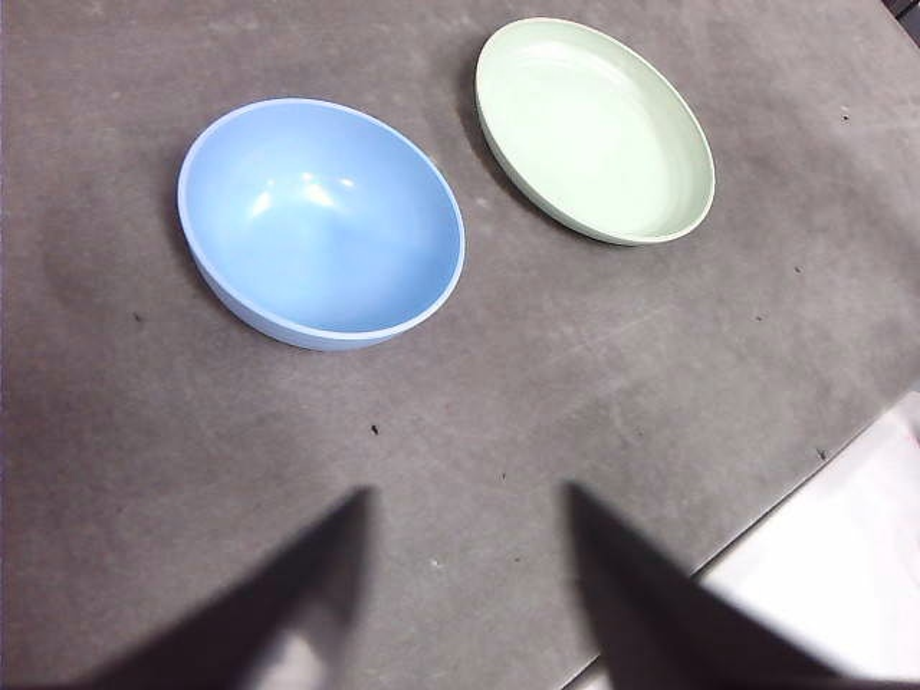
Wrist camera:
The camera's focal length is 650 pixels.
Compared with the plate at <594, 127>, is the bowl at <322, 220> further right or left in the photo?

left

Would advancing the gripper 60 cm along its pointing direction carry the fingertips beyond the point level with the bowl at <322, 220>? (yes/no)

yes

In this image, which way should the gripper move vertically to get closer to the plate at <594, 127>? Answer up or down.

up

